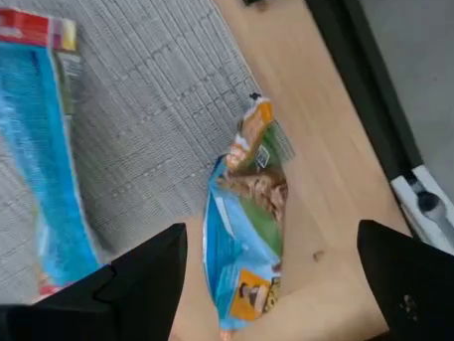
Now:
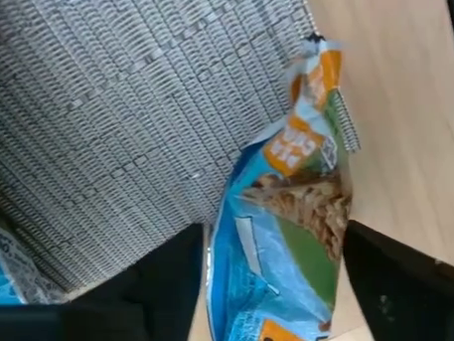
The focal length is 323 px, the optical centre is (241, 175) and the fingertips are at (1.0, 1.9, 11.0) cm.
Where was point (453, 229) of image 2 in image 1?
[368, 207]
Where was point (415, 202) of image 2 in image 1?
[338, 190]
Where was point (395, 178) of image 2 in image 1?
[323, 175]
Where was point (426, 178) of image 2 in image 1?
[343, 174]
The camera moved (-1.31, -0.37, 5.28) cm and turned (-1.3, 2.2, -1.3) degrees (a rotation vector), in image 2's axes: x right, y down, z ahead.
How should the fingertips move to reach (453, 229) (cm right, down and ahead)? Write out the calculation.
Same point in image 1: (368, 207)
Lens distortion: small
Without the rotation = (368, 207) rotated by (1.3, -2.2, 1.3) degrees = (353, 202)
Disparity in x = 353 - 453 = -100 px
Pixels from centre = 353 - 241 = 112 px
Depth = (focal length · move right - pixels from centre · move ahead) / disparity = (323 · (-1.31) - 112 · 5.28) / (-100) = (-423.13 - 591.36) / (-100) = -1014.49 / (-100) = 10.1 cm
Right of the camera = (x - centre x) · depth / focal length = (453 - 241) · 10.1 / 323 = 6.6 cm
Down from the camera = (y - centre y) · depth / focal length = (229 - 175) · 10.1 / 323 = 1.7 cm
Offset = (right, down, depth) - fingertips = (6.6, 1.7, 10.1) - (1.0, 1.9, 11.0) = (5.6, -0.2, -0.9) cm
Is that point where the fingertips would close? no
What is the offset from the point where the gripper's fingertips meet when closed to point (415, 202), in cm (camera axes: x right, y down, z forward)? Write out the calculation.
Same point in image 1: (338, 190)
Lens distortion: small
Without the rotation = (338, 190) rotated by (1.3, -2.2, 1.3) degrees = (324, 185)
Disparity in x = 324 - 415 = -91 px
Pixels from centre = 324 - 241 = 83 px
Depth = (focal length · move right - pixels from centre · move ahead) / disparity = (323 · (-1.31) - 83 · 5.28) / (-91) = (-423.13 - 438.24) / (-91) = -861.37 / (-91) = 9.5 cm
Right of the camera = (x - centre x) · depth / focal length = (415 - 241) · 9.5 / 323 = 5.1 cm
Down from the camera = (y - centre y) · depth / focal length = (202 - 175) · 9.5 / 323 = 0.8 cm
Offset = (right, down, depth) - fingertips = (5.1, 0.8, 9.5) - (1.0, 1.9, 11.0) = (4.1, -1.1, -1.5) cm
Is that point where the fingertips would close? maybe
